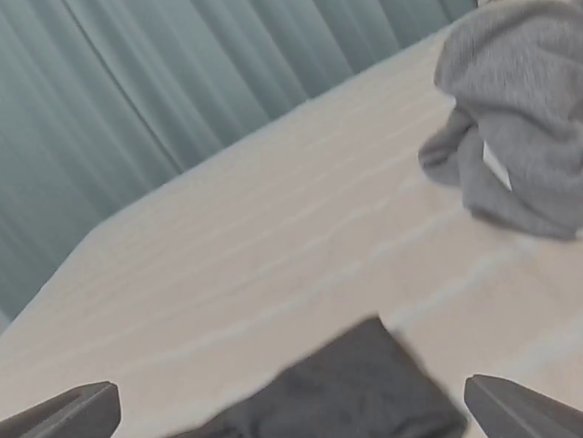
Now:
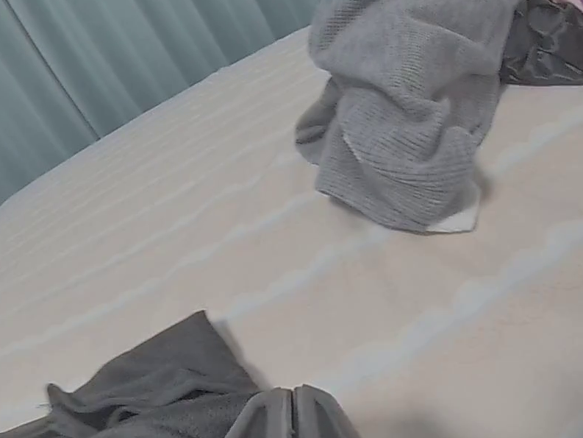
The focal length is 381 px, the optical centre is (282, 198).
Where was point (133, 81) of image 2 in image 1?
[213, 115]
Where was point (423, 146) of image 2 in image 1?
[572, 162]
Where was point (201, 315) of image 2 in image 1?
[374, 322]
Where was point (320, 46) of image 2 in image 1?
[451, 77]
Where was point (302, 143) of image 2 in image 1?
[428, 166]
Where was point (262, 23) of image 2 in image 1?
[339, 56]
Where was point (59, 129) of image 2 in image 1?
[141, 160]
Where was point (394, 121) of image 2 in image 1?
[541, 141]
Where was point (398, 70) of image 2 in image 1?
[541, 96]
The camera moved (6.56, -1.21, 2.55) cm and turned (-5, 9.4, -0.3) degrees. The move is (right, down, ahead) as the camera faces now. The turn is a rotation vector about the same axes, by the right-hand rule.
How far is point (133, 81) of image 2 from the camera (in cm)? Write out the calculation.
Same point in image 1: (213, 115)
Lens distortion: too large to triangulate
Estimated depth ~ 133.4 cm
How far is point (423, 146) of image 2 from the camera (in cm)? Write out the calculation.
Same point in image 1: (572, 162)
Lens distortion: too large to triangulate
Estimated depth ~ 18.9 cm
